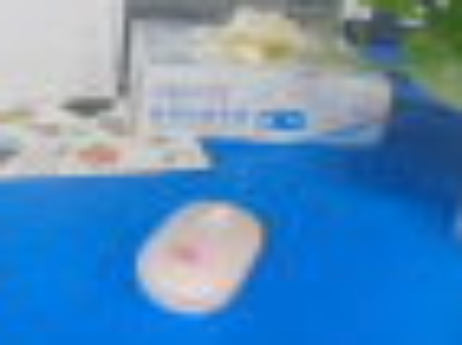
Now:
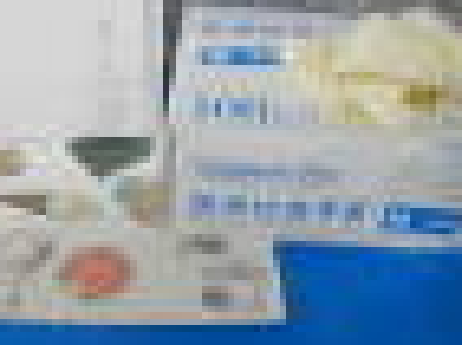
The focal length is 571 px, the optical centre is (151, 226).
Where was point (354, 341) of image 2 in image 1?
[250, 176]
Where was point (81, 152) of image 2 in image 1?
[70, 108]
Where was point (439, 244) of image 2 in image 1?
[292, 136]
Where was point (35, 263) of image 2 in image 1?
[61, 153]
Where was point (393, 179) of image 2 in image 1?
[260, 91]
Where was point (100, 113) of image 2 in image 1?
[83, 82]
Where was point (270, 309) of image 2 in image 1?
[200, 165]
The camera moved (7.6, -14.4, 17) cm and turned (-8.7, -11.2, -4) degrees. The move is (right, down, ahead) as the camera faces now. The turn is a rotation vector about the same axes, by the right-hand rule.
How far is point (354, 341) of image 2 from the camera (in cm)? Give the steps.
Match in image 1: (250, 176)
Lens distortion: too large to triangulate
Depth by eye ≈ 23.3 cm
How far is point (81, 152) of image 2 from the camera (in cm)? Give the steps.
Match in image 1: (70, 108)
Lens distortion: small
Corrected for the turn = (70, 108) rotated by (8.7, 11.2, 4) degrees = (193, 13)
Disparity in y = 13 - 152 = -139 px
Pixels from centre = 13 - 226 = -213 px
Depth = (focal length · move down - pixels from centre · move ahead) / disparity = (571 · (-14.4) - (-213) · 17) / (-139) = (-8222.4 - (-3621)) / (-139) = -4601.4 / (-139) = 33.1 cm
